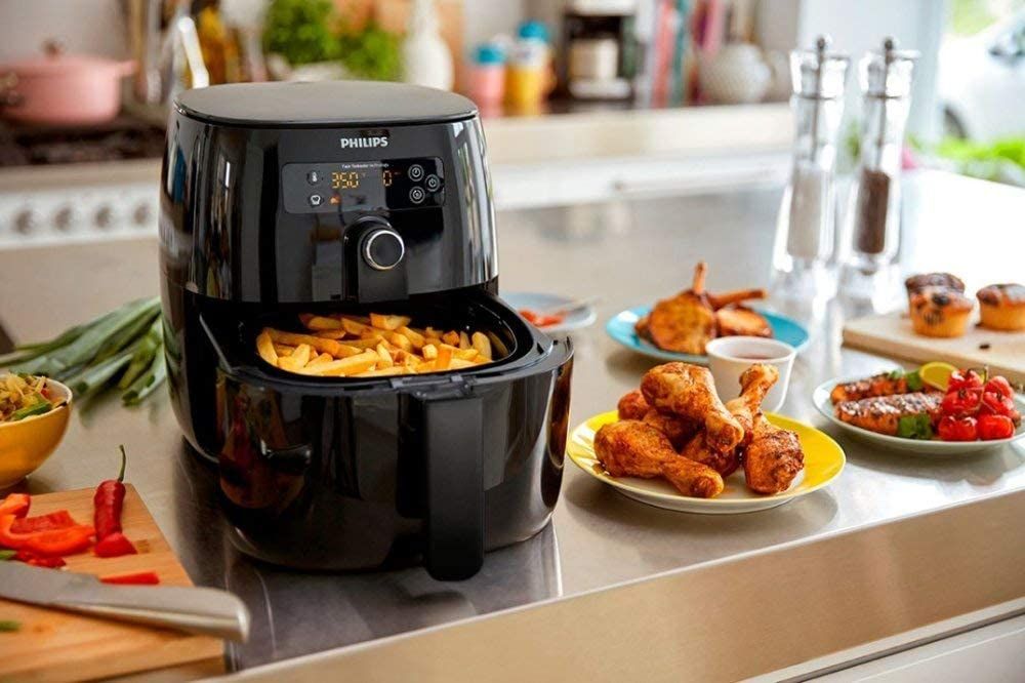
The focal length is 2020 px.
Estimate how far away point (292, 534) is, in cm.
136.6
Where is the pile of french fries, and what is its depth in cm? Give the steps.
Location: (371, 348)
Edges: (256, 346), (502, 350)
Apparent size = sqrt((502 - 256)^2 + (350 - 346)^2) = 246 px
Actual size: about 17.8 cm
Depth = focal length * actual size / apparent size = 2020 * 17.8 / 246 = 146.2 cm
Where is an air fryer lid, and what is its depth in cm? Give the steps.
Location: (324, 104)
Edges: (176, 104), (476, 108)
Apparent size = sqrt((476 - 176)^2 + (108 - 104)^2) = 300 px
Actual size: about 22.4 cm
Depth = focal length * actual size / apparent size = 2020 * 22.4 / 300 = 150.8 cm
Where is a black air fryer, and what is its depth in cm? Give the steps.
Location: (353, 254)
Edges: (262, 86), (447, 578)
Apparent size = sqrt((447 - 262)^2 + (578 - 86)^2) = 526 px
Actual size: about 37.8 cm
Depth = focal length * actual size / apparent size = 2020 * 37.8 / 526 = 145.2 cm
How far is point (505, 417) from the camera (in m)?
1.368
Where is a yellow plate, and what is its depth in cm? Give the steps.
Location: (736, 488)
Edges: (566, 453), (838, 474)
Apparent size = sqrt((838 - 566)^2 + (474 - 453)^2) = 273 px
Actual size: about 20.3 cm
Depth = focal length * actual size / apparent size = 2020 * 20.3 / 273 = 150.2 cm
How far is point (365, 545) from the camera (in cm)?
136.5
